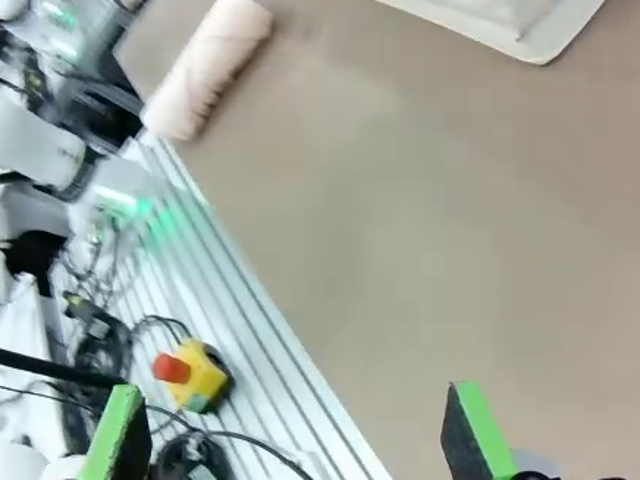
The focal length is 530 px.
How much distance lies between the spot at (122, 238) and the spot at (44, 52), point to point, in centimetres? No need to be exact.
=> Estimated: 120 centimetres.
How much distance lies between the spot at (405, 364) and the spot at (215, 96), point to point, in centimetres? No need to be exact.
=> Estimated: 45 centimetres.
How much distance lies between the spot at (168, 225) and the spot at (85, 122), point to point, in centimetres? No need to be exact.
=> Estimated: 164 centimetres.
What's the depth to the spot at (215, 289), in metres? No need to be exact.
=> Approximately 0.80 metres.
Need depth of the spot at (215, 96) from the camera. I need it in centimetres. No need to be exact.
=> That's 68 centimetres.
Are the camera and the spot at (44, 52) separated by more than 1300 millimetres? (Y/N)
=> Y
